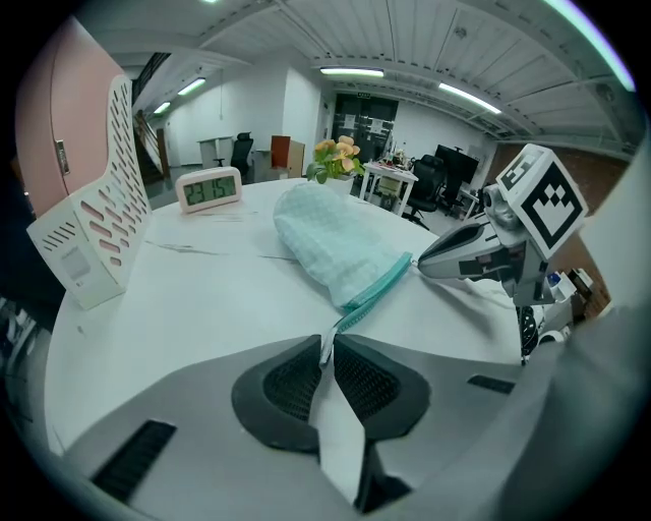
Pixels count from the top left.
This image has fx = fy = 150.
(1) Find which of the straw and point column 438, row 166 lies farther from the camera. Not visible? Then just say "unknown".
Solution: unknown
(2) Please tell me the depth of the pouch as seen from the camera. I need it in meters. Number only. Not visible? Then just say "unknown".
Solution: 0.181
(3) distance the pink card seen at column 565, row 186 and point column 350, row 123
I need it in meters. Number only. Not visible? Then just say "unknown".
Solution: unknown
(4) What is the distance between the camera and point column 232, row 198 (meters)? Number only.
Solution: 0.296
